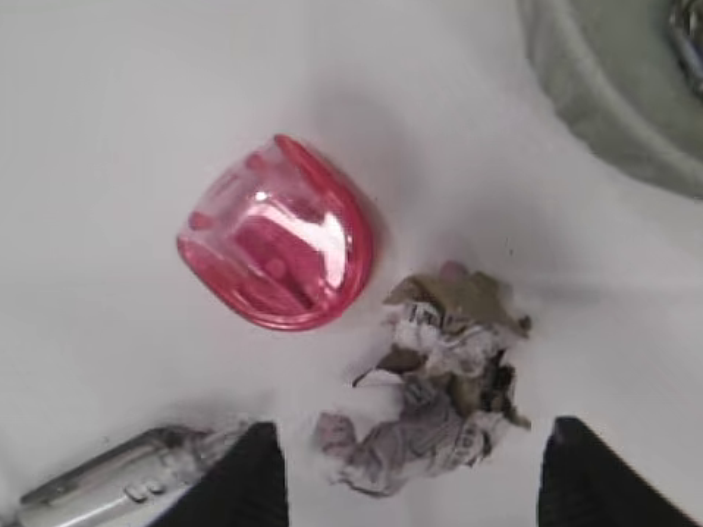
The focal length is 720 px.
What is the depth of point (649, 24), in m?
0.162
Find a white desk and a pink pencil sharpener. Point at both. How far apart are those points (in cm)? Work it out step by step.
White desk: pixel (121, 97), depth ≈ 17.3 cm
Pink pencil sharpener: pixel (278, 232), depth ≈ 15.9 cm
Gap in the image plane ≈ 5.2 cm
Depth gap = 17.3 - 15.9 = 1.4 cm
Total distance = sqrt(gap in the image plane^2 + depth gap^2) = sqrt(5.2^2 + 1.4^2) = 5.4 cm
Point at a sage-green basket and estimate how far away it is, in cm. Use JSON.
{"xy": [603, 104], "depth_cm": 16.5}
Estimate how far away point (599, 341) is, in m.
0.171
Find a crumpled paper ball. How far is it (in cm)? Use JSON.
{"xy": [427, 391], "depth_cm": 16.0}
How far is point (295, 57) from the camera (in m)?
0.170
